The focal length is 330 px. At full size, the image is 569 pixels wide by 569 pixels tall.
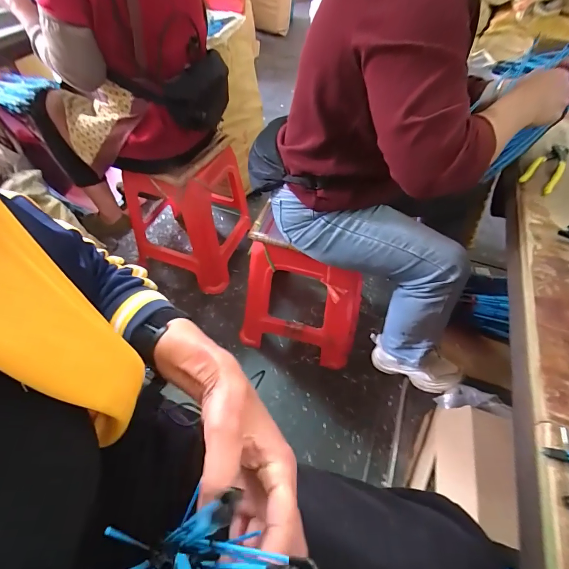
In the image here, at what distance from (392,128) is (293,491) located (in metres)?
0.424

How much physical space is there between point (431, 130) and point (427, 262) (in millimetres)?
309

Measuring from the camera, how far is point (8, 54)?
0.981m

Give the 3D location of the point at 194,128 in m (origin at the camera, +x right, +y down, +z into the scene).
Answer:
(-0.251, -0.439, 0.935)

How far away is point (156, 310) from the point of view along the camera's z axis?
13.56 inches

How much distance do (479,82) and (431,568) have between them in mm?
895

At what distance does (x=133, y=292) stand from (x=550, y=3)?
2.649m

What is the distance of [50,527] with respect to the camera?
188 millimetres

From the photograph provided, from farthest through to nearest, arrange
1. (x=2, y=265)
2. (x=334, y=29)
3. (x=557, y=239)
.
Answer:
(x=334, y=29) > (x=557, y=239) > (x=2, y=265)

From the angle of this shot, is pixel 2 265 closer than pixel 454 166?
Yes

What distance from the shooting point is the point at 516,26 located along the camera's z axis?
191.8cm

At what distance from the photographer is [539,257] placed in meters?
0.454

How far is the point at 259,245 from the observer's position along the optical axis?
0.893 m

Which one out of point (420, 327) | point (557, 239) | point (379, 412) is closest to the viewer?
point (557, 239)

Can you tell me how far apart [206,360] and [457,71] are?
443 mm

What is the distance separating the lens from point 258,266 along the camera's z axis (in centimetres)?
93.4

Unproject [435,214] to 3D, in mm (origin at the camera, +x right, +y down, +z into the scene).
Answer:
(392, -182, 861)

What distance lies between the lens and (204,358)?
300 mm

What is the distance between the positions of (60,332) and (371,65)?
0.469m

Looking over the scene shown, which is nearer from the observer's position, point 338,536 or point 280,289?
point 338,536

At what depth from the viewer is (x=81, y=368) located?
0.672ft

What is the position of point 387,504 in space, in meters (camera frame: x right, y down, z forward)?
(0.109, 0.230, 0.350)

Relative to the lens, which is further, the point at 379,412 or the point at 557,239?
the point at 379,412
